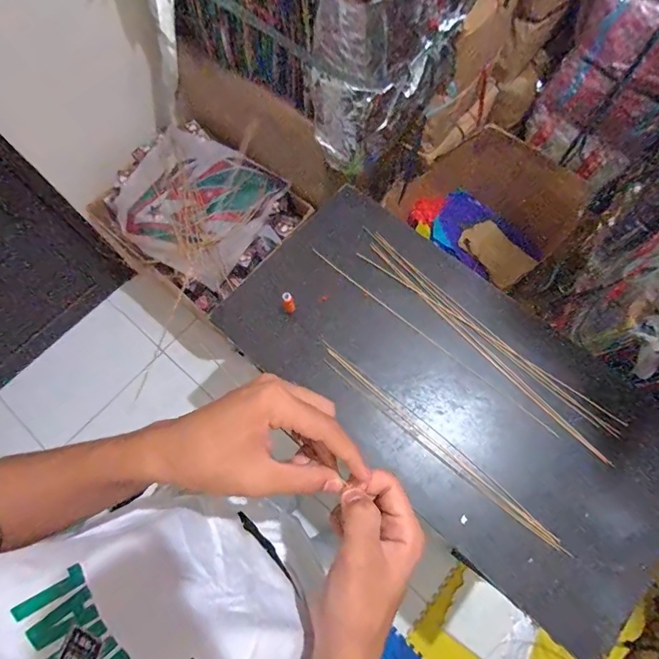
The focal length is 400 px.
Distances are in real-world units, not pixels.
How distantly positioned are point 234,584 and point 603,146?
1.589 metres

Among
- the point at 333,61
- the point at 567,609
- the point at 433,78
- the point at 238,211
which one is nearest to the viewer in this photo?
the point at 567,609

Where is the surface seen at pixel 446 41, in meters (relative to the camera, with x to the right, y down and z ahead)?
(0.230, -0.567, 0.796)

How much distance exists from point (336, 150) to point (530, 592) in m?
0.881

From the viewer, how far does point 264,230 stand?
3.761 feet

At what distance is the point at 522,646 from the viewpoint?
3.693 feet

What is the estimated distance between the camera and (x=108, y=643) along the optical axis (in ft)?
0.689

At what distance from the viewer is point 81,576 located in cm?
22.3

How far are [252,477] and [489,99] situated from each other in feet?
5.062

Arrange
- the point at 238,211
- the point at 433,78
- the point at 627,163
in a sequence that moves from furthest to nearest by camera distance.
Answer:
1. the point at 627,163
2. the point at 238,211
3. the point at 433,78

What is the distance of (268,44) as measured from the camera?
0.825m

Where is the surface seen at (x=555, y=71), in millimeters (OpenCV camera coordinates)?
(723, -823, 1294)

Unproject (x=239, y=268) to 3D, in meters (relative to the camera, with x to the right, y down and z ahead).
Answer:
(-0.253, -0.171, 1.132)

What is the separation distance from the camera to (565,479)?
63.6 centimetres

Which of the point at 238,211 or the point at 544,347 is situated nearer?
the point at 544,347

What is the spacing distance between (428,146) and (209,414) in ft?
4.078

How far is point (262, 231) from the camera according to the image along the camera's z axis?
3.754ft

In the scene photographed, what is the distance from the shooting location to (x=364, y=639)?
0.877ft

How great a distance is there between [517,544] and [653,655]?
0.869 metres

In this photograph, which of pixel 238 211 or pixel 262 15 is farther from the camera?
pixel 238 211

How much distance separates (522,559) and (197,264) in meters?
0.950

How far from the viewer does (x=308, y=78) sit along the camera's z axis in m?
0.808

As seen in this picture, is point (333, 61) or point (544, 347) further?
point (544, 347)
